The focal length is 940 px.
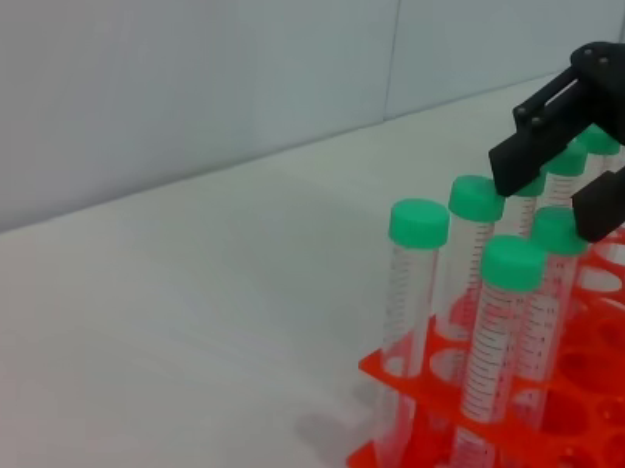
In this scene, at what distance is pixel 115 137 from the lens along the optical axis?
22.14 inches

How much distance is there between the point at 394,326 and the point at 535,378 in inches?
2.34

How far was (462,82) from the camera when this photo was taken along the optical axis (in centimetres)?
80.2

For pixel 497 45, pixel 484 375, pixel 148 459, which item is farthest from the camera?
pixel 497 45

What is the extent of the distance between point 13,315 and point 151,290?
0.065 meters

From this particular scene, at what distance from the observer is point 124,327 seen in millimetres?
449

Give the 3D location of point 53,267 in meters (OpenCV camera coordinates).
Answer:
(-0.131, 0.017, 0.492)

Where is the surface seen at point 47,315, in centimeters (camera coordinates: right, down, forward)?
(-12.3, 3.8, 45.3)

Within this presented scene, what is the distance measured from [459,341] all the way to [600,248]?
134 millimetres

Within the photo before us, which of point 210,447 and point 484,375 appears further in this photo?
point 210,447

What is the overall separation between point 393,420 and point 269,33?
0.336 m

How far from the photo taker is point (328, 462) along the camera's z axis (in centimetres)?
37.7

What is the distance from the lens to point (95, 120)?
1.795 feet

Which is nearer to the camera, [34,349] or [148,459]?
[148,459]

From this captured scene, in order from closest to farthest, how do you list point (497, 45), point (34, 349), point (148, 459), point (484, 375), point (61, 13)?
point (484, 375), point (148, 459), point (34, 349), point (61, 13), point (497, 45)

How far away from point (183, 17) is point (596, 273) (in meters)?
0.284

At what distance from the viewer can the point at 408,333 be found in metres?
0.336

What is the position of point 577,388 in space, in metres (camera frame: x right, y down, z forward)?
(0.099, 0.058, 0.351)

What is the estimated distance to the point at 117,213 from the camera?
1.807 feet

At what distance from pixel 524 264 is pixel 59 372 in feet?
0.710

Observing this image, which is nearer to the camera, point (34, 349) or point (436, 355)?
point (436, 355)

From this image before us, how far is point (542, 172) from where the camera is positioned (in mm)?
369

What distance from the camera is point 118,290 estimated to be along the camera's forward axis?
1.567 feet
